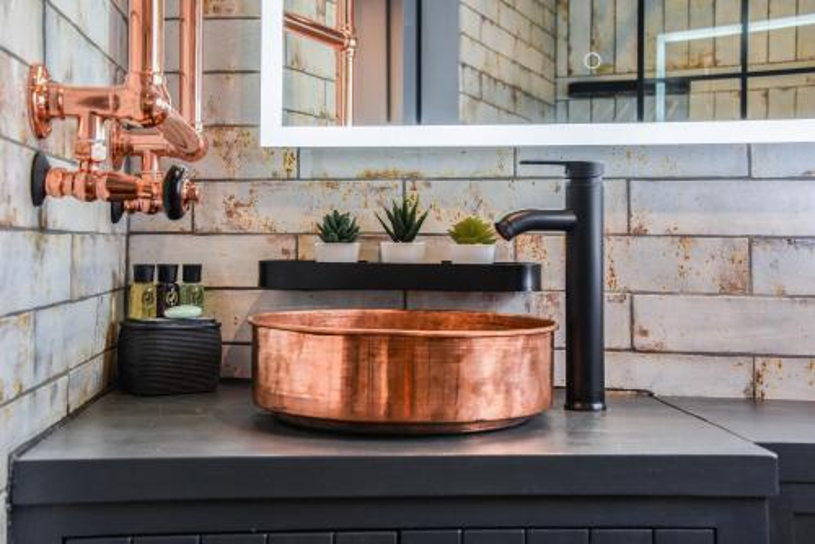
I'd like the distance from the camera to the black wall shelf at pixel 400,277. Tell me briefly.
Somewhere near 1.79 meters.
Next: depth of the black ribbed container at pixel 168,355 minus depth of the grey countertop at pixel 377,463. Tell me briefly.
About 0.32 meters.
Where along the depth axis is the black faucet at pixel 577,276, counting from the camera? Tell me briefly.
1.69 meters.
Has the spot at 801,465 got more than 3 meters of space between it and the camera?
no
Checking: how far is the spot at 419,109 from my camera right now? Tell me briefly.
The camera is 1.86 meters from the spot at 419,109.
What is the depth value of the spot at 626,77? Tell me briefly.
Around 1.84 meters.
